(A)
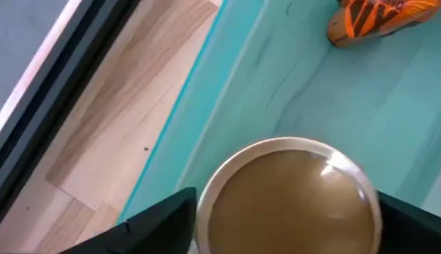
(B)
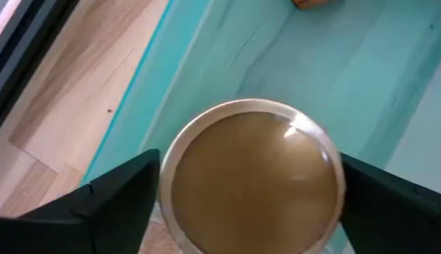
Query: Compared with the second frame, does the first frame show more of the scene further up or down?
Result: Up.
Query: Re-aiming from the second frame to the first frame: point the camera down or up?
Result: Up.
